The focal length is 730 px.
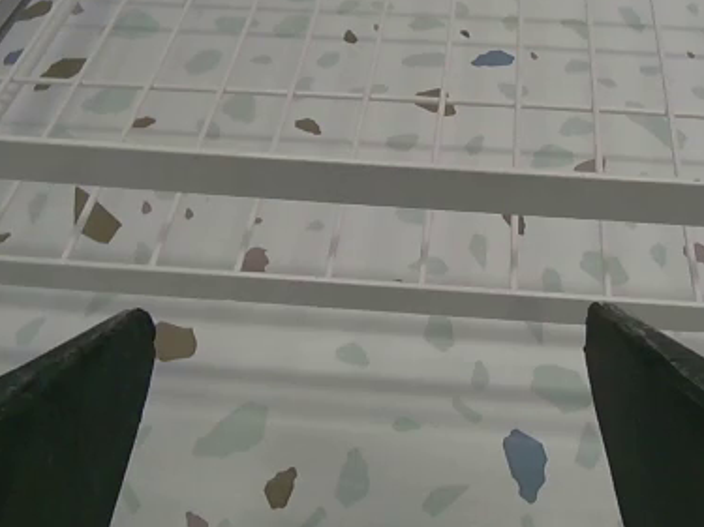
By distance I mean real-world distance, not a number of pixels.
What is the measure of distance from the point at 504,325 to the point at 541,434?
39mm

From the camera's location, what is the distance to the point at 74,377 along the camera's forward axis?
0.120m

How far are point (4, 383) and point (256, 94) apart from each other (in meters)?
0.229

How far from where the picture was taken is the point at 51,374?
0.114 meters

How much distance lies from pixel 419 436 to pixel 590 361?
94 millimetres

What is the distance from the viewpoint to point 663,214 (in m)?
0.174

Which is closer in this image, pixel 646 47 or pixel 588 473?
pixel 588 473

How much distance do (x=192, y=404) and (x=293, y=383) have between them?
0.107ft

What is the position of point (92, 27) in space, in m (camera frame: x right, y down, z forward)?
(-0.126, -0.115, 0.357)

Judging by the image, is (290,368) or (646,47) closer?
(290,368)

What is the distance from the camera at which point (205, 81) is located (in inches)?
12.94

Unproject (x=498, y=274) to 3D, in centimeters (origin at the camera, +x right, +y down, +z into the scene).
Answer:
(5.3, 0.4, 26.0)

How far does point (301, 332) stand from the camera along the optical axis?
0.253 meters

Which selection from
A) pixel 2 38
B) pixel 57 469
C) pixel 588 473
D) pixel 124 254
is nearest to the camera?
pixel 57 469

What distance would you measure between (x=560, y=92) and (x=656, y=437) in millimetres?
229

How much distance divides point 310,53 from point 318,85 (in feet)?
0.073

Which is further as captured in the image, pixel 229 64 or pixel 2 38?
pixel 2 38

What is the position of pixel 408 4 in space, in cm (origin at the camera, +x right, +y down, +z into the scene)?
(2.8, -12.8, 35.1)

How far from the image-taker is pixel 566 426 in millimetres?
227

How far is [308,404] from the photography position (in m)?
0.239

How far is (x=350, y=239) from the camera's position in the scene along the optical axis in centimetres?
27.4

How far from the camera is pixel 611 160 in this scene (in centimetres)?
28.6

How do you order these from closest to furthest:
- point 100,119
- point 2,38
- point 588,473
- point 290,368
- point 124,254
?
1. point 588,473
2. point 290,368
3. point 124,254
4. point 100,119
5. point 2,38
